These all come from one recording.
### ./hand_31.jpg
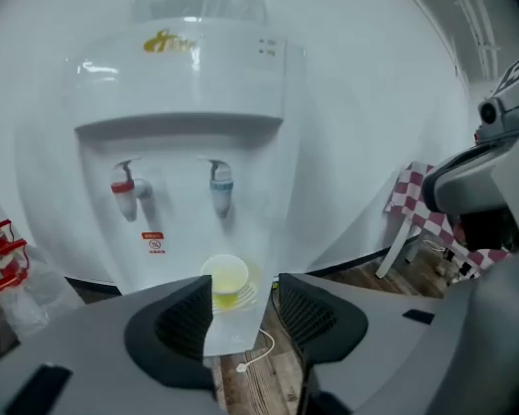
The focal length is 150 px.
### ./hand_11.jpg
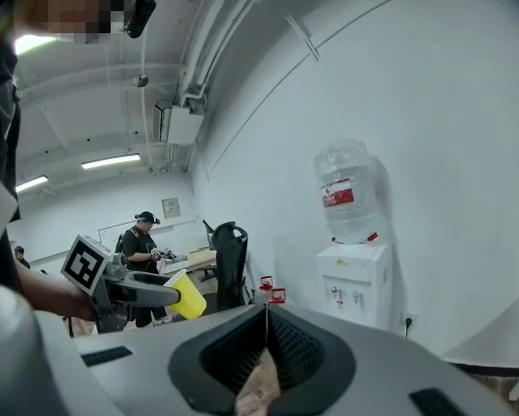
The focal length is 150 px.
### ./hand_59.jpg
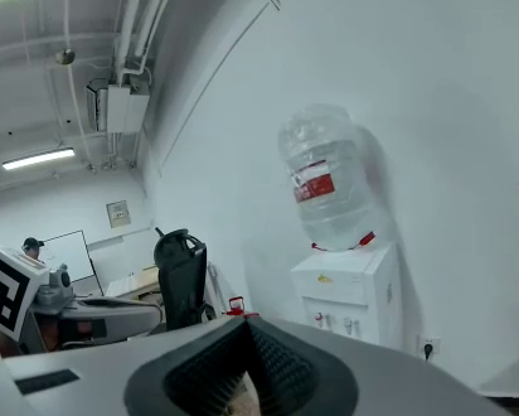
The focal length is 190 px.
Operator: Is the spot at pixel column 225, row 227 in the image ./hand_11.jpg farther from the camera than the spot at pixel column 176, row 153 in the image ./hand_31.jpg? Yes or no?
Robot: Yes
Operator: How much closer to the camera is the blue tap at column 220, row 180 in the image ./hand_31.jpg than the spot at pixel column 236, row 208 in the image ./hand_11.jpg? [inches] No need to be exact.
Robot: 69
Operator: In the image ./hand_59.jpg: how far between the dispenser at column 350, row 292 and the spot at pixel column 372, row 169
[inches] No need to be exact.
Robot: 17
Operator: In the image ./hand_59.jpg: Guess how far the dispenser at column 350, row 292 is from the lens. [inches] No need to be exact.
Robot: 18
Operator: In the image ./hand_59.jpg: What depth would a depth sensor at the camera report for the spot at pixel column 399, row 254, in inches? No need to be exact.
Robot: 23
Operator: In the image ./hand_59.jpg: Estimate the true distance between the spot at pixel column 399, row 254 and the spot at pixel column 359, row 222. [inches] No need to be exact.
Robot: 10
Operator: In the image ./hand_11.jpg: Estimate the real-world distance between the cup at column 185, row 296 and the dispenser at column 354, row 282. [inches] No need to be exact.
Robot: 24
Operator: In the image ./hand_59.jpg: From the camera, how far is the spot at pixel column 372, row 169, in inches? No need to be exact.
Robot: 25
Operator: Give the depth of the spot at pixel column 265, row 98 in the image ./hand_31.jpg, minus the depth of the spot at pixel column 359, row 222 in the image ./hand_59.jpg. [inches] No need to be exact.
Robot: -16
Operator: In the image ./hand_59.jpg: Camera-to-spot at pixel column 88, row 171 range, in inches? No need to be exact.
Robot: 113
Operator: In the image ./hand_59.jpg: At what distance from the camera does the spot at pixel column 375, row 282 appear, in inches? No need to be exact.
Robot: 17
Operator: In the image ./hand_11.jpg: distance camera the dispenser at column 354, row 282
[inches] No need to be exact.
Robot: 20
